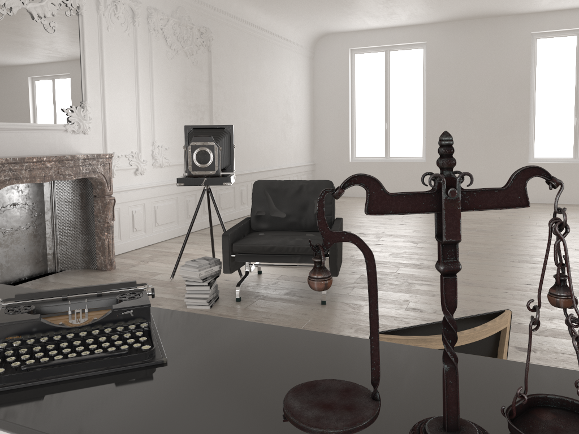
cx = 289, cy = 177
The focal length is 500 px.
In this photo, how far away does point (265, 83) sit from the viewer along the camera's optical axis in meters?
9.62

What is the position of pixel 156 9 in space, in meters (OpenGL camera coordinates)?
(-1.75, 2.21, -6.58)

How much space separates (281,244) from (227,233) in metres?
0.47

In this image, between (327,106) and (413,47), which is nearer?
(413,47)

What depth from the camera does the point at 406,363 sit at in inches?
41.6

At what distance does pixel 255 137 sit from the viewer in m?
9.29

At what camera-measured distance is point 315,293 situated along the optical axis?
14.5 ft

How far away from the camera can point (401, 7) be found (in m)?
9.43

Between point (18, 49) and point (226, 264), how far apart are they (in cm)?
290

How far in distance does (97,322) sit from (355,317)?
2.92 metres

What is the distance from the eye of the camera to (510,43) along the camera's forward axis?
10208 millimetres

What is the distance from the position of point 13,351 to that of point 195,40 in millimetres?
6855

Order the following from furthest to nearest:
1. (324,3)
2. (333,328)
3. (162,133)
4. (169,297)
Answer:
1. (324,3)
2. (162,133)
3. (169,297)
4. (333,328)

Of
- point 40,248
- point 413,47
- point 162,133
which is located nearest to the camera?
point 40,248

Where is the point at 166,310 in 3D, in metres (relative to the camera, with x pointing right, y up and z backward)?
(-0.35, -0.38, -1.41)

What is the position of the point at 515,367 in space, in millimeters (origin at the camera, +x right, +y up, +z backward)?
(468, -393, -1032)

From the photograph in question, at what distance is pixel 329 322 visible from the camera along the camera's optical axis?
372 cm

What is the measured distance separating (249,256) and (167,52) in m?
3.83

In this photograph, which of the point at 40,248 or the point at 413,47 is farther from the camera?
the point at 413,47

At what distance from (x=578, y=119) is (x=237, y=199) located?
22.8ft

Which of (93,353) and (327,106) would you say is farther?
(327,106)

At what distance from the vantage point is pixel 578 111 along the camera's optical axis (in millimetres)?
9924

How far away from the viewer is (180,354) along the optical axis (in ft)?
3.66
